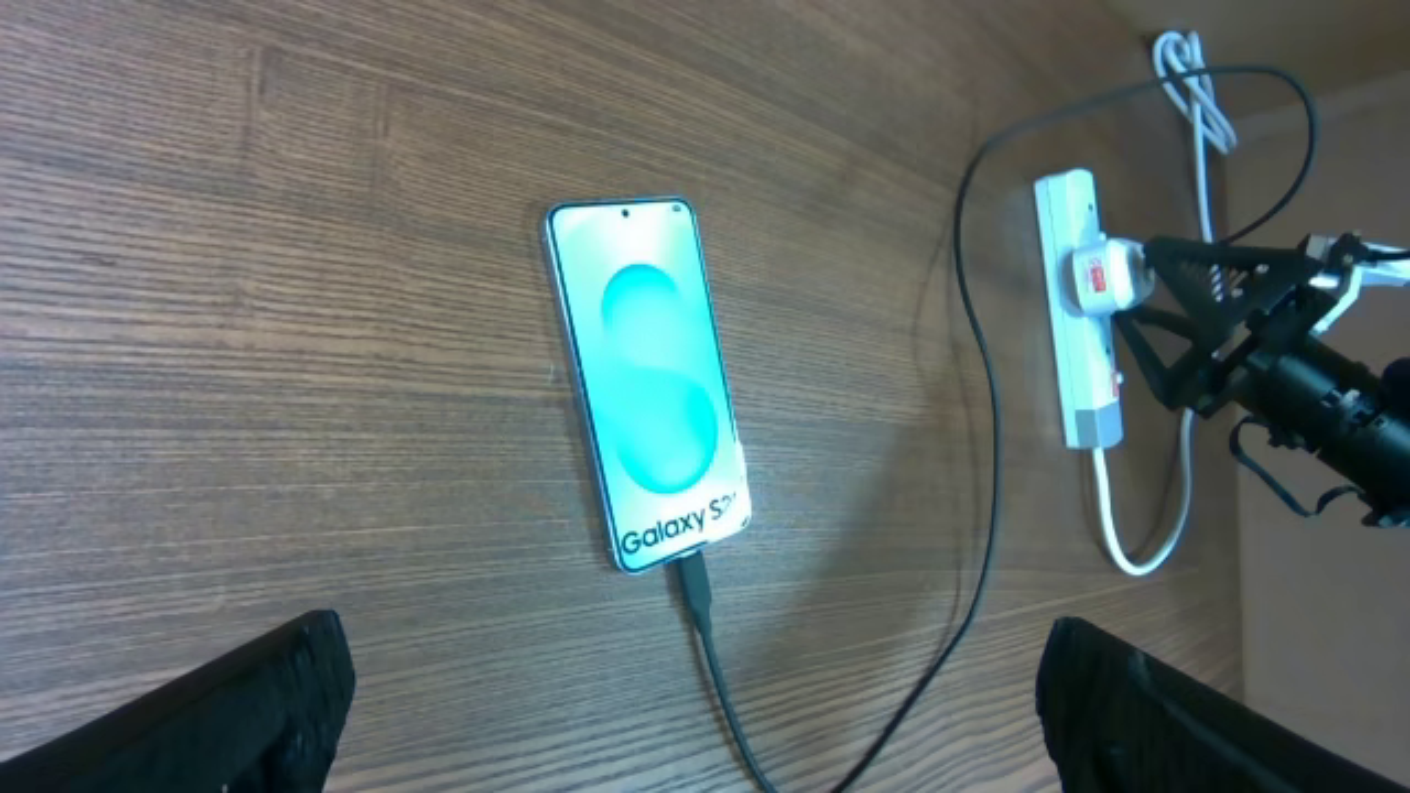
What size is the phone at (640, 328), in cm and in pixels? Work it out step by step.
Real span: about 14.6 cm
Edge pixels: (614, 200), (686, 554)
Apparent span = sqrt((686 - 614)^2 + (554 - 200)^2) = 361 px
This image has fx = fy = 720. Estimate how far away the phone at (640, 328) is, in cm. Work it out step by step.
Depth = focal length * real span / apparent span = 720 * 14.6 / 361 = 29.1 cm
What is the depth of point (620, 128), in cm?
29.5
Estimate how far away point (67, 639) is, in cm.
18.1
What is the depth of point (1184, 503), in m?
0.667
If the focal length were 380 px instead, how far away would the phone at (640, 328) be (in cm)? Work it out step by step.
Depth = focal length * real span / apparent span = 380 * 14.6 / 361 = 15.4 cm
